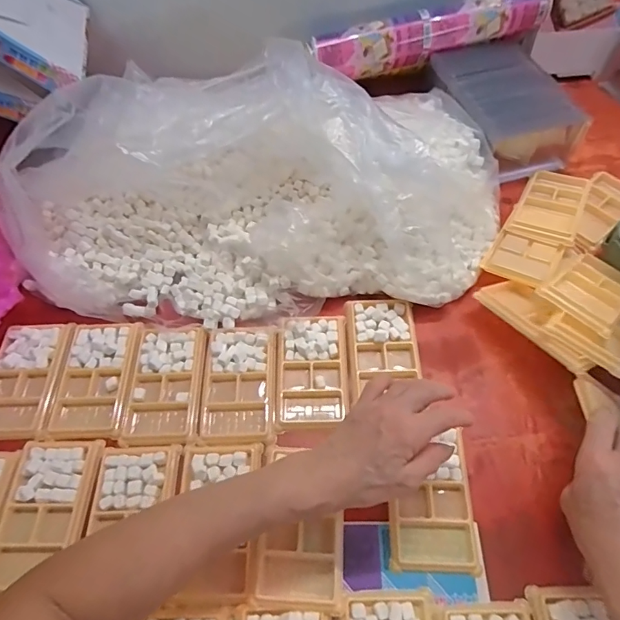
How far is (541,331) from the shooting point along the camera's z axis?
450mm

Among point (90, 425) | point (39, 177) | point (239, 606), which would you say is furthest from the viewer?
point (39, 177)

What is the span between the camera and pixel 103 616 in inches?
11.19

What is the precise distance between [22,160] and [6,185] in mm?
35

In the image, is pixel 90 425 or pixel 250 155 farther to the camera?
pixel 250 155

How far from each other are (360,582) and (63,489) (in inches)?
11.78

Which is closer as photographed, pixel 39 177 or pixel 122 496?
pixel 122 496

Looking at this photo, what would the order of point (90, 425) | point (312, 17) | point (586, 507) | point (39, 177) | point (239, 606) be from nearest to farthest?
point (586, 507) → point (239, 606) → point (90, 425) → point (39, 177) → point (312, 17)

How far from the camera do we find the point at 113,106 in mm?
507

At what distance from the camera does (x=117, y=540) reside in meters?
0.31

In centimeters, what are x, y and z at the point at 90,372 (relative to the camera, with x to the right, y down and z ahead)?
(-25.0, 7.1, 50.4)

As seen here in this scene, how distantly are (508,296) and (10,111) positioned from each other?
2.472 feet

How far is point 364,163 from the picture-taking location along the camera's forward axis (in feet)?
1.52

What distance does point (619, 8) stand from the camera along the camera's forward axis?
67.6cm

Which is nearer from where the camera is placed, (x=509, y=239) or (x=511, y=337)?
(x=511, y=337)

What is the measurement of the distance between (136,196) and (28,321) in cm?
21.1

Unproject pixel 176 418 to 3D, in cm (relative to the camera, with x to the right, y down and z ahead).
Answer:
(-14.4, 11.7, 47.9)

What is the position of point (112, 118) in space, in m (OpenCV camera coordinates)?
(-0.229, -0.222, 0.514)

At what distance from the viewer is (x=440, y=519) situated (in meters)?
0.41

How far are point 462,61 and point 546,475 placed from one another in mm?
608

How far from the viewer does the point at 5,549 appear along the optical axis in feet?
1.35

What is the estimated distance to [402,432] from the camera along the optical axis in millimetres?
331

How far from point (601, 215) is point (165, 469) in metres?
0.63
